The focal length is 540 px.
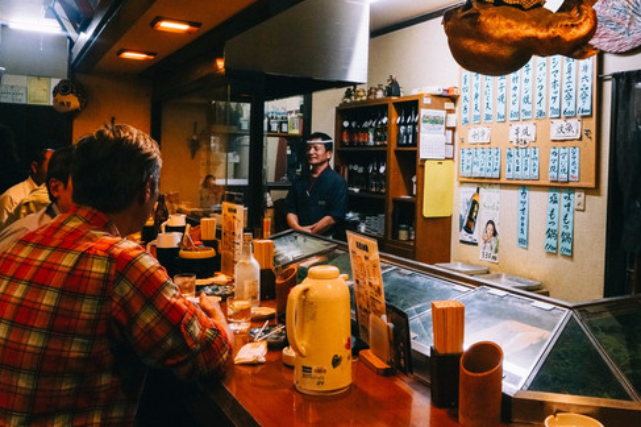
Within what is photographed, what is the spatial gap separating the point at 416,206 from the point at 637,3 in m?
2.55

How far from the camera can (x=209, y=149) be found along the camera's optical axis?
485cm

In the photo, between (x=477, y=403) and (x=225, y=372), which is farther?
(x=225, y=372)

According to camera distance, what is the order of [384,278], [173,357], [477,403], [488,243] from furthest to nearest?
[488,243], [384,278], [173,357], [477,403]

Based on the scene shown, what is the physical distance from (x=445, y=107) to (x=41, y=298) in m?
4.59

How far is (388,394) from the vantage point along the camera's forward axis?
1.46 m

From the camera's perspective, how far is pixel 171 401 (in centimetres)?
229

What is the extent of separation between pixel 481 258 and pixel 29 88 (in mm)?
7618

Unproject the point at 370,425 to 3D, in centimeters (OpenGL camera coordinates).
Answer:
(12, -50, -129)

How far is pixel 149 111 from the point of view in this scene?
591 centimetres

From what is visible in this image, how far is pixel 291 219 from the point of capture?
17.5ft

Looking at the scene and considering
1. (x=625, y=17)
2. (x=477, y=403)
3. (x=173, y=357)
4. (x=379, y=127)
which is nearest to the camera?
(x=477, y=403)

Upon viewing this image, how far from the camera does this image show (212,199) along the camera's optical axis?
4.69m

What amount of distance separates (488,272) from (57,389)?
427 centimetres

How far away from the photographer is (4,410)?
143 cm

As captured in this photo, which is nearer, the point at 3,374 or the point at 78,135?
the point at 3,374

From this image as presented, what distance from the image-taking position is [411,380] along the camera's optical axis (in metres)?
1.55

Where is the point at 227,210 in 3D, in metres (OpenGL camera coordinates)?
(-0.49, 0.02, -2.85)

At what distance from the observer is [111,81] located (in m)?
5.68

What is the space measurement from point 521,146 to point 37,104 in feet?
24.3

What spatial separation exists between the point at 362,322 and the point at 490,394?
2.00ft

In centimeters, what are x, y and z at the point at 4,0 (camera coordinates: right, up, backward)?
(-400, 270, -691)
